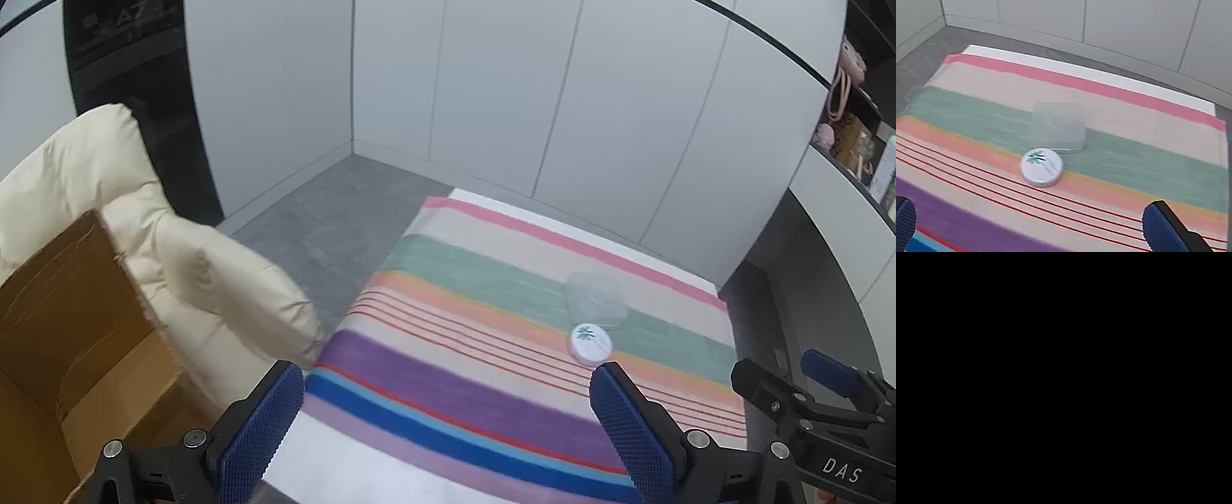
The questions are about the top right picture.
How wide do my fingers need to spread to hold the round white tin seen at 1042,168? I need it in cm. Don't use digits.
Six centimetres
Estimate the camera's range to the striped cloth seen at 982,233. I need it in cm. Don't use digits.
Thirty-two centimetres
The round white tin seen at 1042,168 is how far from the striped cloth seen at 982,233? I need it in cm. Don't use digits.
Twelve centimetres
